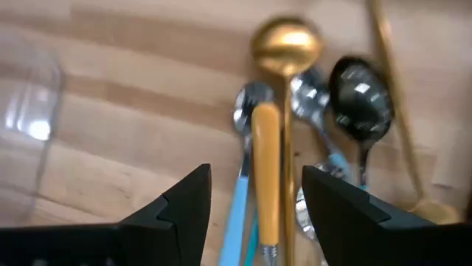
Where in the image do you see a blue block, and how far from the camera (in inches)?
I can't answer that: there isn't a blue block in the photo.

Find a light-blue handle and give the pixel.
(237, 214)

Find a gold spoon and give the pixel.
(286, 44)

